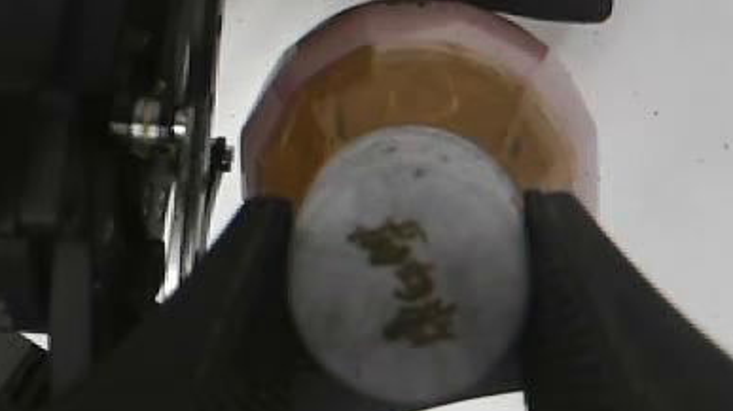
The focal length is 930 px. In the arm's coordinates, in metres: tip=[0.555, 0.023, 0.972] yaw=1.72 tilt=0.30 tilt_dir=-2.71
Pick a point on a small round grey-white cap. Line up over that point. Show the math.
Small round grey-white cap: at (411, 262)
Going straight down, the gripper lands at: (412, 267)
Gap right in the picture ~ 0.001 m
Gap up in the picture ~ 0.007 m
Picture right, in the arm's axes = (cos(yaw), sin(yaw)) = (cos(1.72), sin(1.72)) = (-0.149, 0.989)
Picture up, in the arm's axes = (-sin(yaw), cos(yaw)) = (-0.989, -0.149)
Move = gap right * picture right + gap up * picture up = 0.001 * (-0.149, 0.989) + 0.007 * (-0.989, -0.149) = (-0.007, 0.000) m
Target = tip + move = (0.555, 0.023) + (-0.007, 0.000) = (0.548, 0.023) m
Length of the move = sqrt((-0.007)**2 + 0.000**2) = 0.007 m
Already lined up (within 0.02 m)? 0.007 < 0.02, so yes
